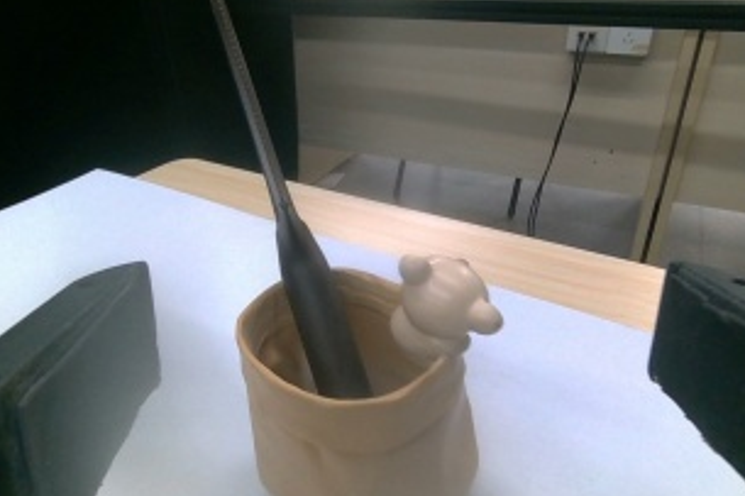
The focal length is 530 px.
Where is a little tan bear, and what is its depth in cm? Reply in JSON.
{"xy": [445, 309], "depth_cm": 15.8}
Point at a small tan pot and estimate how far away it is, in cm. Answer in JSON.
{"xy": [365, 460], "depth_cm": 15.7}
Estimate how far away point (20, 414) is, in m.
0.054
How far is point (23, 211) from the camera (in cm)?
45.8
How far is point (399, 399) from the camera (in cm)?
15.0
